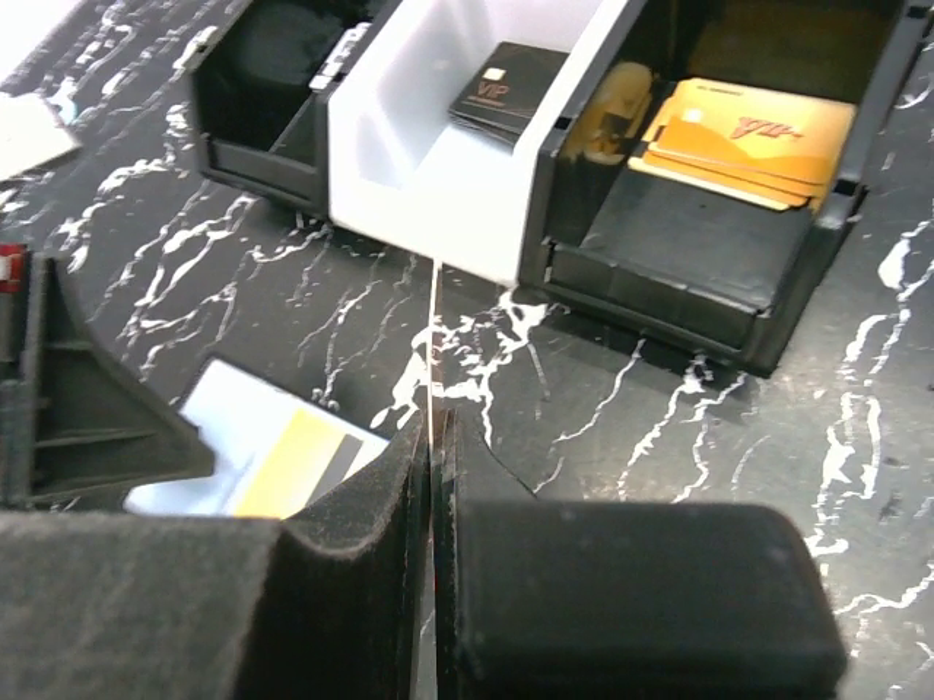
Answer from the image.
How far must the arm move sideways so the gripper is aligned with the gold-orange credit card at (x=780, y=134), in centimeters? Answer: right 17 centimeters
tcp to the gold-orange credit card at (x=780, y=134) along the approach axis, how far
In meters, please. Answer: 0.19 meters
